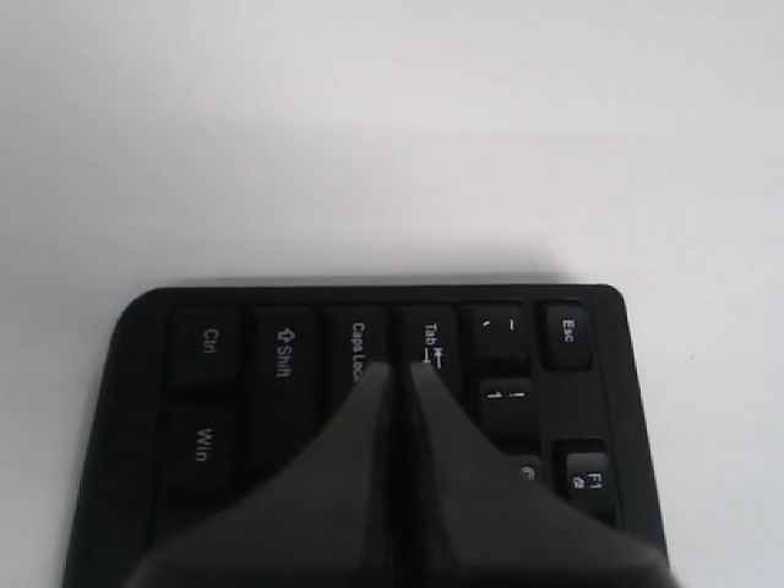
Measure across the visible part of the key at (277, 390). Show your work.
Real span ≈ 1.5 cm
Edge pixels: (252, 389), (313, 392)
Span in pixels = √((313 − 252)² + (392 − 389)²) = 61 px
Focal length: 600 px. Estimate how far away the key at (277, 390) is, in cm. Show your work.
Depth = focal length × real span ÷ span in pixels = 600 × 1.5 ÷ 61 = 14.8 cm
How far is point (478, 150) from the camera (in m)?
0.208
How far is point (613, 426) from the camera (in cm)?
15.9
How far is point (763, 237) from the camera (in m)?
0.213
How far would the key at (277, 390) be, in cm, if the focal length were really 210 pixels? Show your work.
Depth = focal length × real span ÷ span in pixels = 210 × 1.5 ÷ 61 = 5.2 cm
